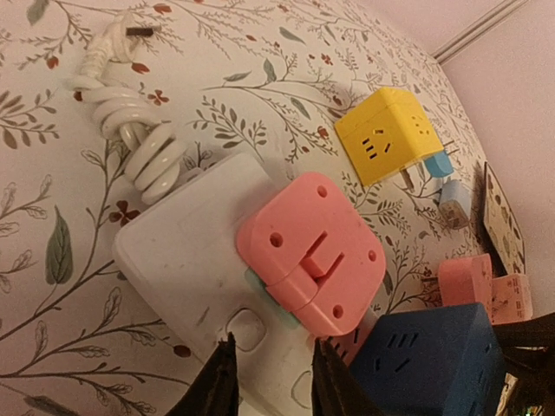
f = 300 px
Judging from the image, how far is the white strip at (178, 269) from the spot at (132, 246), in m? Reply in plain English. It comes to 0.019 m.
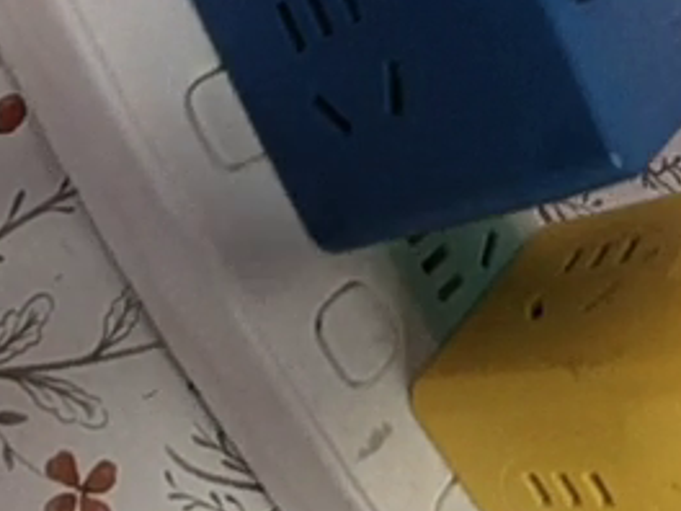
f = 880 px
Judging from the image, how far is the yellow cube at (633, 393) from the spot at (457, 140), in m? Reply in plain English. It comes to 0.045 m.
